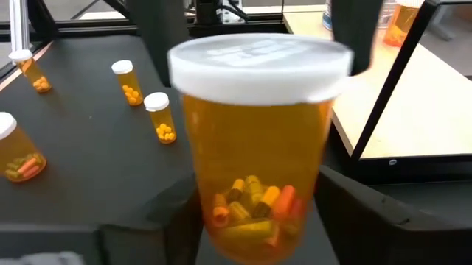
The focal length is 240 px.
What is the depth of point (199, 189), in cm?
8.1
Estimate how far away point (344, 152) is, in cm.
28.8
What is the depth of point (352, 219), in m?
0.075
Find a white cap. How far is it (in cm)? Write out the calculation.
Position in the image: (156, 100)
Endpoints: (145, 104), (168, 98)
Apparent span = sqrt((168 - 145)^2 + (104 - 98)^2) = 24 px
True span: about 2.7 cm
Depth = focal length * true span / apparent span = 240 * 2.7 / 24 = 27.0 cm
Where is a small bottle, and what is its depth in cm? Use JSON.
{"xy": [20, 56], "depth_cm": 35.2}
